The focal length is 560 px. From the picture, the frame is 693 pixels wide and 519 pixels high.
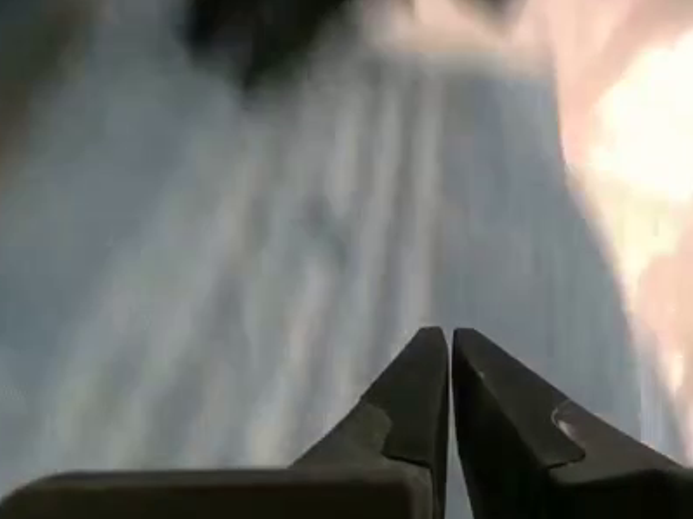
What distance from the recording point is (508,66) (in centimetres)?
35.5

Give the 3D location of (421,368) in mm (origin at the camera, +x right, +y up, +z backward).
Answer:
(11, -16, -84)

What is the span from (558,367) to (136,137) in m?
0.220

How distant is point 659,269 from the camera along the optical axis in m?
0.309

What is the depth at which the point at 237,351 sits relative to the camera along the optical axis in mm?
224

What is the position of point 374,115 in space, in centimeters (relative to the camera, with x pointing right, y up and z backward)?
(1.5, 7.8, -30.2)

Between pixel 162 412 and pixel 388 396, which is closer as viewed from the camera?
pixel 388 396

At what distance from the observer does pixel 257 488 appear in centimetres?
3.5

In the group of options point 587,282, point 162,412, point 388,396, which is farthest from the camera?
point 587,282

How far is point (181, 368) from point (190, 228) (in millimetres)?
61

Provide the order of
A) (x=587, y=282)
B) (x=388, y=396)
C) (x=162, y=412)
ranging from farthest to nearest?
(x=587, y=282)
(x=162, y=412)
(x=388, y=396)

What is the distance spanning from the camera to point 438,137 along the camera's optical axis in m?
0.308

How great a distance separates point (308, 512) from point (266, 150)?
24.9 centimetres

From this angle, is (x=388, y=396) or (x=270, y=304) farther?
(x=270, y=304)

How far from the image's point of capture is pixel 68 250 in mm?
225

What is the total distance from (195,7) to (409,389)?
231 mm

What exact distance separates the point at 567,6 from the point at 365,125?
9.04 inches

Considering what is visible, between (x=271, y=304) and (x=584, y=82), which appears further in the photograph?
(x=584, y=82)

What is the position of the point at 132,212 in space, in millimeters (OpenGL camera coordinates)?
(-87, 19, -239)

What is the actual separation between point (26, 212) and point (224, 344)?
9.2cm

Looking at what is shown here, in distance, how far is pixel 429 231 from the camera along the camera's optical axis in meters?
0.277

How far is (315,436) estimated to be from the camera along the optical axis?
0.217 metres

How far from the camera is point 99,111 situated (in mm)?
256
